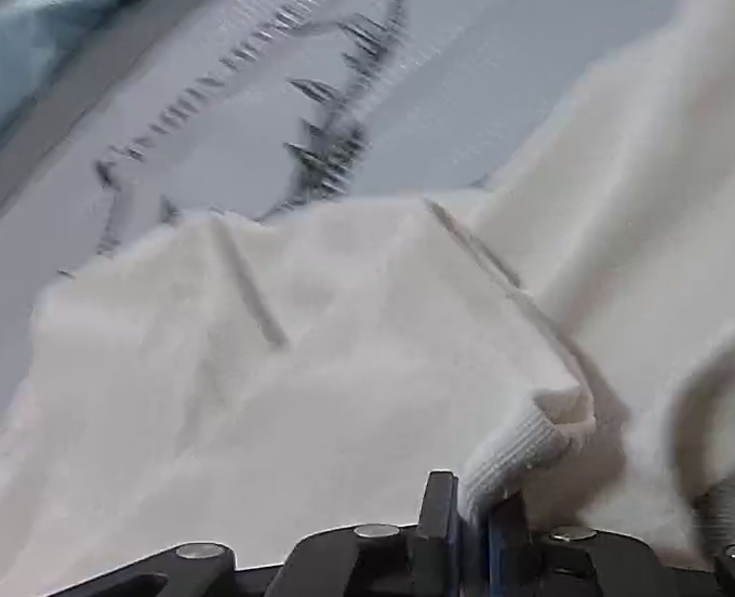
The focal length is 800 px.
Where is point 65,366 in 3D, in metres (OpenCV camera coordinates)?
(-0.119, 0.026, 0.302)

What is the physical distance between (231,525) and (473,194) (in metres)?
0.12

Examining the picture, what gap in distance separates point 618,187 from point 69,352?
0.21 metres

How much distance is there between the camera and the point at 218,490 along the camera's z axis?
0.20 metres

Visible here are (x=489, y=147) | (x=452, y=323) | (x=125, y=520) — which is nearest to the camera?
(x=452, y=323)

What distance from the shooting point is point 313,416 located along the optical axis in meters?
0.19

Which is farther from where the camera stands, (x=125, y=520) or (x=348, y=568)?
(x=125, y=520)

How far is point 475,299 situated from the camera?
7.00 inches

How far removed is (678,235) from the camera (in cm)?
19.9

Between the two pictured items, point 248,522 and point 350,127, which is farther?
point 350,127

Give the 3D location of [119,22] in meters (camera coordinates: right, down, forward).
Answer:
(-0.159, -0.171, 0.474)

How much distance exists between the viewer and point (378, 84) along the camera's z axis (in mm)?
297

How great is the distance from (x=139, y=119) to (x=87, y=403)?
0.16 meters

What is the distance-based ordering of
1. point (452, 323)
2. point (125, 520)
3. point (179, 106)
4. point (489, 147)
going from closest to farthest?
point (452, 323) < point (125, 520) < point (489, 147) < point (179, 106)

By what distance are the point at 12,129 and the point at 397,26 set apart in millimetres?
294

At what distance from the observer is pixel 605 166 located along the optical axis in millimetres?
217

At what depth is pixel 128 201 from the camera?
1.151 feet

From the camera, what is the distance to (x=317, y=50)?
33.2 centimetres

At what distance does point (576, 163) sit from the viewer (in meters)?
0.22

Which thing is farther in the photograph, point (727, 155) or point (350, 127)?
point (350, 127)

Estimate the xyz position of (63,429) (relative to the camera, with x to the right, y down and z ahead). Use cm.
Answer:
(-11.5, 4.8, 28.9)

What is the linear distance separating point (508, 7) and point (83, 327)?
200 mm

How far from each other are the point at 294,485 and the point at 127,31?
36.3 cm
